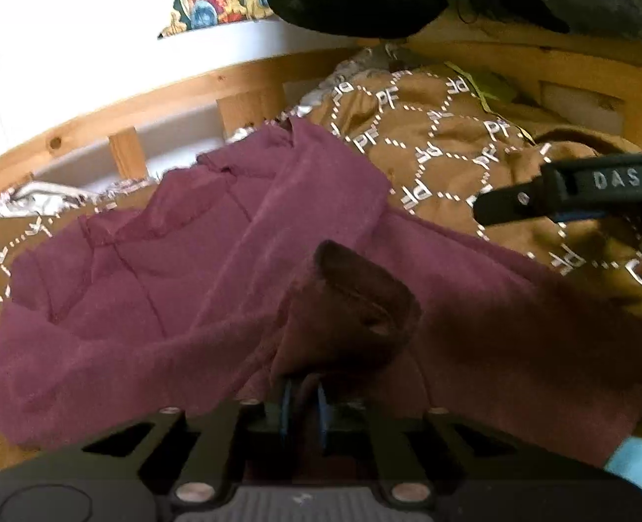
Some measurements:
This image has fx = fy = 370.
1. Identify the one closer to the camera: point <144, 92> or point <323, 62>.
point <144, 92>
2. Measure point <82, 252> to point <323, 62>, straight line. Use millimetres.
514
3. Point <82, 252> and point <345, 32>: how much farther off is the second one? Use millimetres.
94
